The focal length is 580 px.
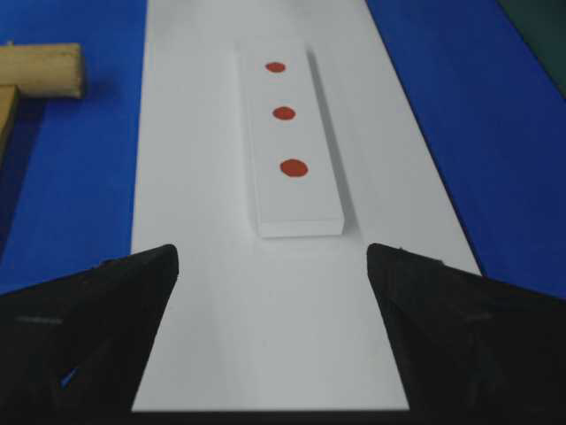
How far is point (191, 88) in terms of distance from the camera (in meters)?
0.50

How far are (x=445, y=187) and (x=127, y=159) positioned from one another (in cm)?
24.5

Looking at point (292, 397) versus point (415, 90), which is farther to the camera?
point (415, 90)

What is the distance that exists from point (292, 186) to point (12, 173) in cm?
20.5

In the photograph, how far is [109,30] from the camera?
553mm

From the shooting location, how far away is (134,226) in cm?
39.3

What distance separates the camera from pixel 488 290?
0.10 meters

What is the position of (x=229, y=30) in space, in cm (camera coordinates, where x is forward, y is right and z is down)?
(56.1, -4.9, -18.5)

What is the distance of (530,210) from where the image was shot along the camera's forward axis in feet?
1.41

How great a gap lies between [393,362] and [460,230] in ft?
0.40

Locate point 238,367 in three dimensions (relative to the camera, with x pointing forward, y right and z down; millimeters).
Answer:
(329, -23, 84)

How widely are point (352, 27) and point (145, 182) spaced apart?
28.7 cm

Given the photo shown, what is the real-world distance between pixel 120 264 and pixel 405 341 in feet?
0.22

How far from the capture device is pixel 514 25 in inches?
23.80

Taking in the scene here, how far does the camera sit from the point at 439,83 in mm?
528

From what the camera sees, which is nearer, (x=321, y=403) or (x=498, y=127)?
(x=321, y=403)

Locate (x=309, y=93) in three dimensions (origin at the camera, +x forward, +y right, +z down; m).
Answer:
(0.467, 0.024, -0.103)

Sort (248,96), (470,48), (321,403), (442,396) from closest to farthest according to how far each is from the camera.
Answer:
(442,396)
(321,403)
(248,96)
(470,48)

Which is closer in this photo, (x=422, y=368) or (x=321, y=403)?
(x=422, y=368)

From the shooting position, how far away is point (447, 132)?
0.48 metres

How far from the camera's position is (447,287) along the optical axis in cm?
10.3

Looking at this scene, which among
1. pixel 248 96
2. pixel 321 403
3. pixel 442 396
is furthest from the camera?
pixel 248 96

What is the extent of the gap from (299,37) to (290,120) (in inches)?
6.12
